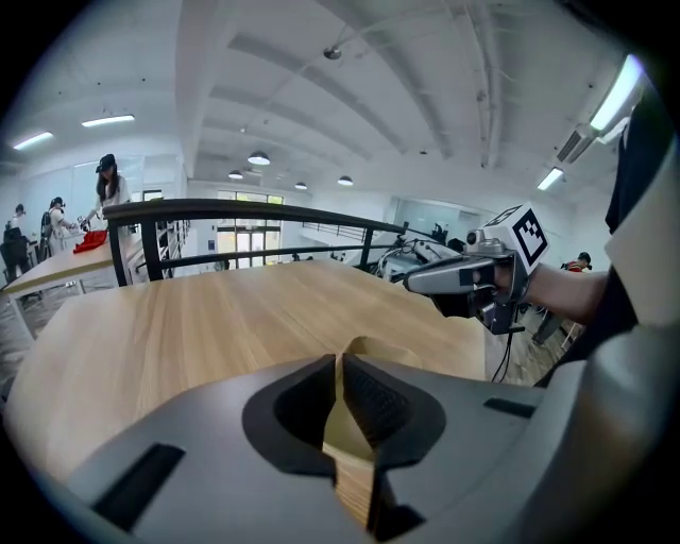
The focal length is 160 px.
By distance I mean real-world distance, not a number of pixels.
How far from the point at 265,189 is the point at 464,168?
7.616 metres

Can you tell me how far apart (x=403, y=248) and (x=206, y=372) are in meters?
1.284

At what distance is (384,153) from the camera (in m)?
4.827

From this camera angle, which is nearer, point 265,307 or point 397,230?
point 265,307

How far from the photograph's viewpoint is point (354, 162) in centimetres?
562.8

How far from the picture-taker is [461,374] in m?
0.249

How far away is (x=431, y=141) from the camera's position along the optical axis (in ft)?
10.933

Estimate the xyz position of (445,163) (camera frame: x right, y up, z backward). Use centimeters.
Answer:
(331.8, 344.7, -384.4)

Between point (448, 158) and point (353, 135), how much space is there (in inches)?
118.66

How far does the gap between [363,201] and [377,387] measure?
6.826 m

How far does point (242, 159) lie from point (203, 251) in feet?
13.235

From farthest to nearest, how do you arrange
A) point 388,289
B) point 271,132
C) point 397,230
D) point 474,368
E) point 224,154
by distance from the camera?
1. point 224,154
2. point 271,132
3. point 397,230
4. point 388,289
5. point 474,368

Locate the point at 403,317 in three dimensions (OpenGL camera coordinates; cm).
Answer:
(19.0, -12.5, -44.3)

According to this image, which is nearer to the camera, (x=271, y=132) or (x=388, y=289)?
(x=388, y=289)

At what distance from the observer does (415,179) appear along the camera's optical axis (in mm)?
4608

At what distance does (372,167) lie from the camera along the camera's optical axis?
531.3 cm

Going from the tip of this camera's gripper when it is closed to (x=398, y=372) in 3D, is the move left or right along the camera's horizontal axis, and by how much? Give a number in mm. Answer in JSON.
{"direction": "right", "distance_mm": 23}

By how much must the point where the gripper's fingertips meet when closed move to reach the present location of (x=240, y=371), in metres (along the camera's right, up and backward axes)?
(-0.165, -0.103, -0.104)

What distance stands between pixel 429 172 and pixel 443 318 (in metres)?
5.727

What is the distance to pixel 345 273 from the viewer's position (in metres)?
0.734

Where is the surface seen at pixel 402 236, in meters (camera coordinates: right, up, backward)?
(0.516, 0.308, -1.232)

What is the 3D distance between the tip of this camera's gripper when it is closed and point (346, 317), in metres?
0.308

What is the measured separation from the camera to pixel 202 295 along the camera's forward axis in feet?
1.228

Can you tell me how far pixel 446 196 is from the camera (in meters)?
4.210

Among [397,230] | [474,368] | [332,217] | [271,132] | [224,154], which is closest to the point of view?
[474,368]

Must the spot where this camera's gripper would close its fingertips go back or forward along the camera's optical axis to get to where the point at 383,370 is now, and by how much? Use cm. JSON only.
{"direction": "back", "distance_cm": 3.4}

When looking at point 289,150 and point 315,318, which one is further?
point 289,150
